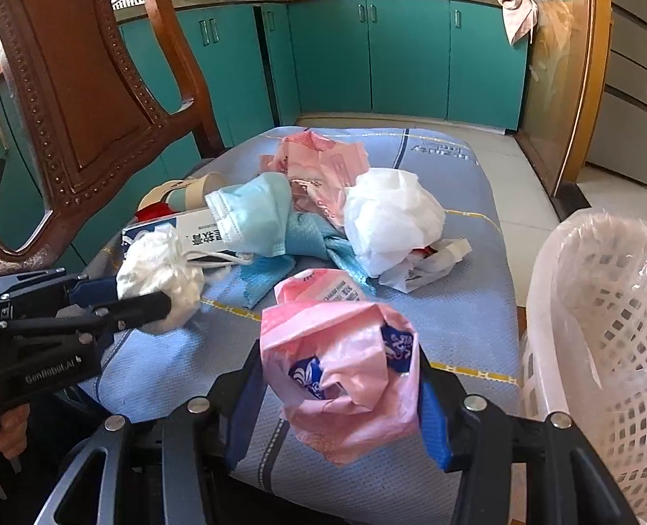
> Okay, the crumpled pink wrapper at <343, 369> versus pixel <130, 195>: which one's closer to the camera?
Looks like the crumpled pink wrapper at <343, 369>.
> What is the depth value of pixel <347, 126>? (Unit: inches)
60.4 inches, roughly.
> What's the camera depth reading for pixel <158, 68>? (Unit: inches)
Looks like 24.6 inches.
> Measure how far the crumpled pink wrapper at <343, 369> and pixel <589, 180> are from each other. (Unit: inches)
approx 68.2 inches
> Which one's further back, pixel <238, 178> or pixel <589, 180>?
Pixel <589, 180> is farther.
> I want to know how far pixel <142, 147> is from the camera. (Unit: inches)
That's 12.3 inches.
